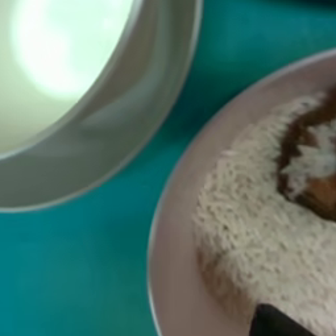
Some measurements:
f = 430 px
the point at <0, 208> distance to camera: 12.5 centimeters
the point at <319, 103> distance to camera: 14.5 centimeters
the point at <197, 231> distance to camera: 16.1 centimeters
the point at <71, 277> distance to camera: 17.8 centimeters
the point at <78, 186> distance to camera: 12.3 centimeters
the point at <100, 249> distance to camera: 17.5 centimeters
